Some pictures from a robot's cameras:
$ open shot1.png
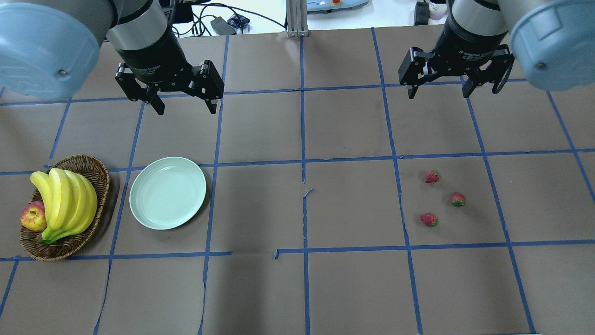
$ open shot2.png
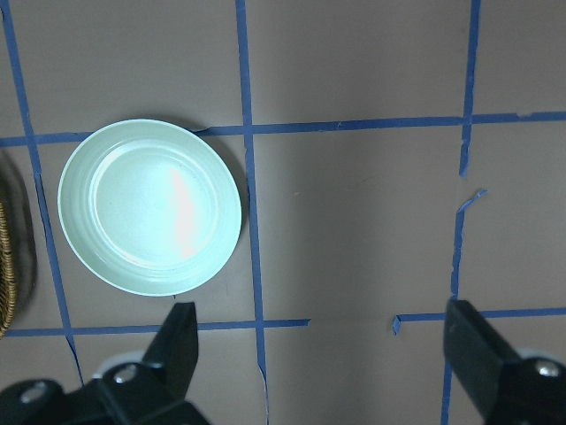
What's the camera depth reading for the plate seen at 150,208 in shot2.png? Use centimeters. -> Roughly 46.4 cm
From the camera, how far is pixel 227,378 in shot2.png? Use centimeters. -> Roughly 52.6 cm
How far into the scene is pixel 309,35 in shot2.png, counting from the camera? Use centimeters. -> Roughly 42.3 cm
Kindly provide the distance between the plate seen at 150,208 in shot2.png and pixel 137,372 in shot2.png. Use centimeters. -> Roughly 38.4 cm
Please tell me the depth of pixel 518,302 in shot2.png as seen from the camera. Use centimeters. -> Roughly 50.0 cm
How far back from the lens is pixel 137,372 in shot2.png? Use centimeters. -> Roughly 10.1 cm
